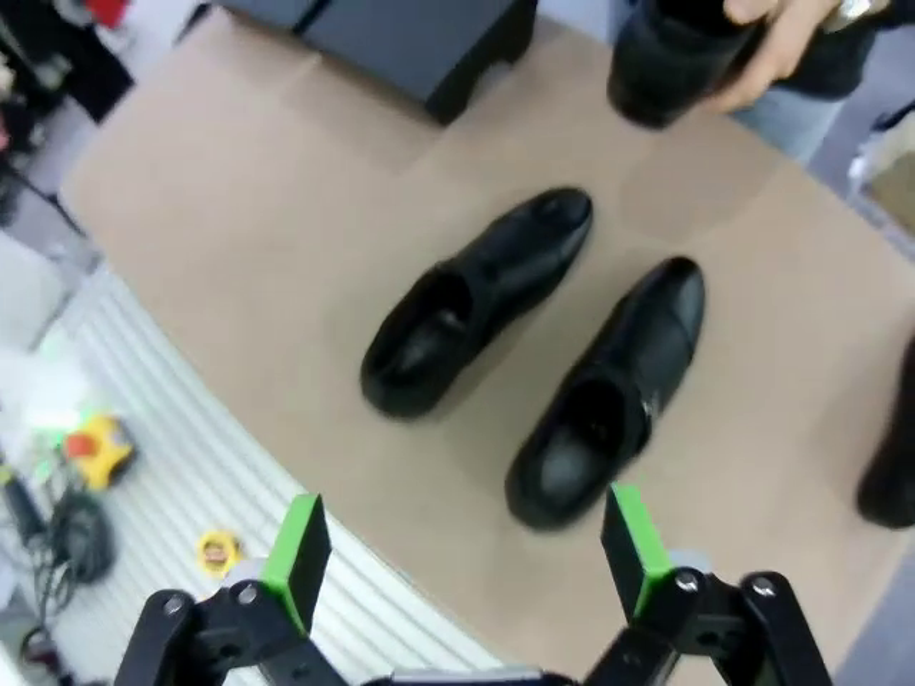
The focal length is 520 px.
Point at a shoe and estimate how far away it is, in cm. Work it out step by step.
Location: (459, 306)
Edges: (443, 262), (505, 325)
Span in the image = sqrt((505 - 443)^2 + (325 - 262)^2) = 88 px
Real span: about 7.3 cm
Depth = focal length * real span / span in the image = 520 * 7.3 / 88 = 43.1 cm
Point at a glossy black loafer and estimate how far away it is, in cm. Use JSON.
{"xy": [888, 485], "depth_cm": 34.7}
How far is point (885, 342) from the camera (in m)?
0.422
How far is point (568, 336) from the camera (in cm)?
46.6
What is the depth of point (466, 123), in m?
0.534
